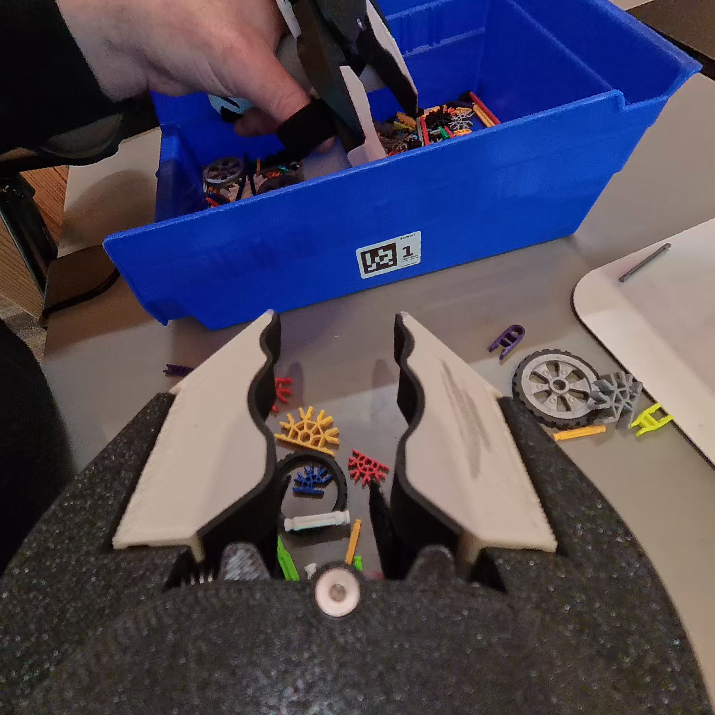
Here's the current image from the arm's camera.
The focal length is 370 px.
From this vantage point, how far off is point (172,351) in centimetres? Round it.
26 centimeters
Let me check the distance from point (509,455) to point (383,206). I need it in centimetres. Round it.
15 centimeters
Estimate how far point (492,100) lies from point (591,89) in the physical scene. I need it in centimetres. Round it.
12 centimeters
